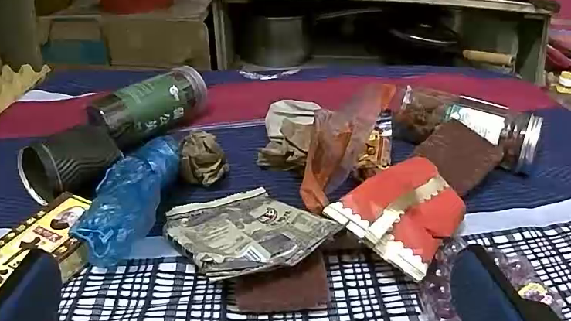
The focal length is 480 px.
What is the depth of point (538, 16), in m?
0.880
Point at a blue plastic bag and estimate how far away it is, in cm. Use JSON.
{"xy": [130, 196], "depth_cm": 33.3}
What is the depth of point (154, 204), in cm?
33.9
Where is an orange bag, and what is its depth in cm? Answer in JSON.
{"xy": [342, 145], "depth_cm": 36.5}
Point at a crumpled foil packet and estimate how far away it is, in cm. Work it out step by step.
Position in the image: (246, 234)
Endpoints: (181, 249), (321, 216)
Span in the image = √((321 - 181)² + (249 - 216)²) = 144 px
Actual span ≈ 9.6 cm
Distance from the camera = focal length · actual span / span in the image = 480 · 9.6 / 144 = 32.0 cm
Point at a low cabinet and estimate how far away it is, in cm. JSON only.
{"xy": [377, 14], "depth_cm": 108.2}
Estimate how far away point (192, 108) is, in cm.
51.2
